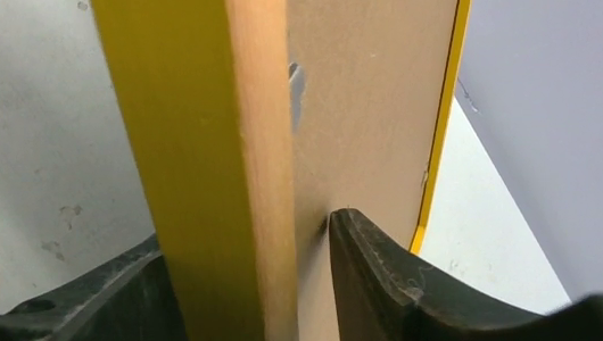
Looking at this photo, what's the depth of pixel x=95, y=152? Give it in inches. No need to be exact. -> 12 in
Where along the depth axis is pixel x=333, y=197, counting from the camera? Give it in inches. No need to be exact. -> 5 in
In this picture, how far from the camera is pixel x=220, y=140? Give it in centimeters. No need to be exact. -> 7 cm
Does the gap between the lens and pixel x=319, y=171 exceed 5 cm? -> yes
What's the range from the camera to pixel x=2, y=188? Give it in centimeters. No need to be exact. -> 25 cm
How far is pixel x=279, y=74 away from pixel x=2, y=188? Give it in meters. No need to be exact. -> 0.24 m
